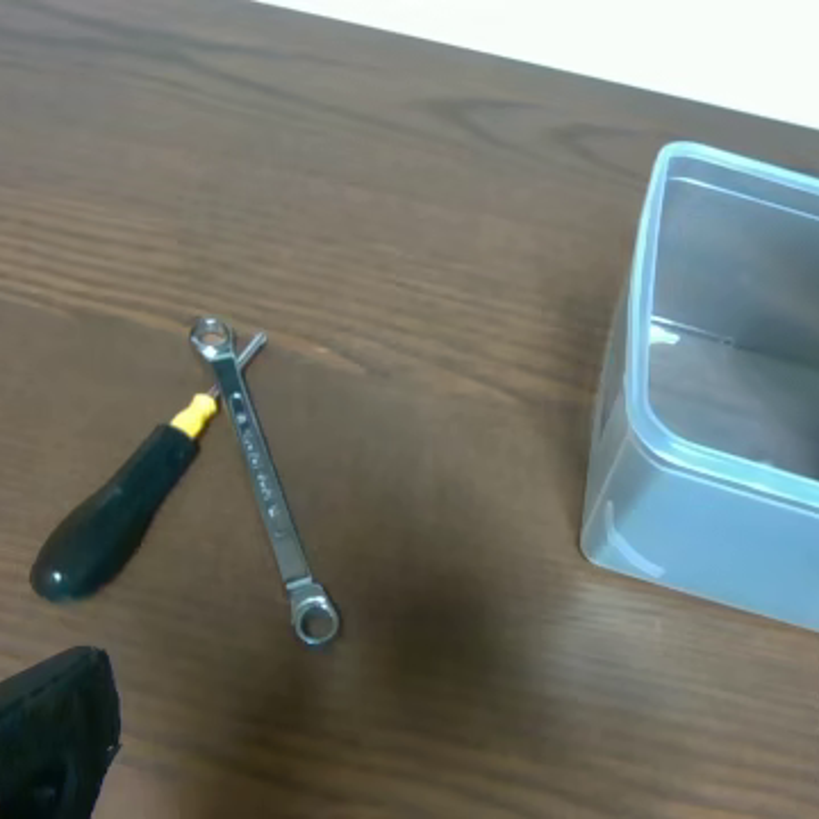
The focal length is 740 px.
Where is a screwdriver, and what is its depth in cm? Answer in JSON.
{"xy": [92, 544], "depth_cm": 26.0}
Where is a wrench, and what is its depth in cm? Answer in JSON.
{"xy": [315, 613], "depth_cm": 27.3}
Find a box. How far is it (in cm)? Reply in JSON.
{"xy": [745, 433], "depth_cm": 37.0}
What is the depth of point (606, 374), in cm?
34.5
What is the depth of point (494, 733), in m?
0.259
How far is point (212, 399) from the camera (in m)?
0.318
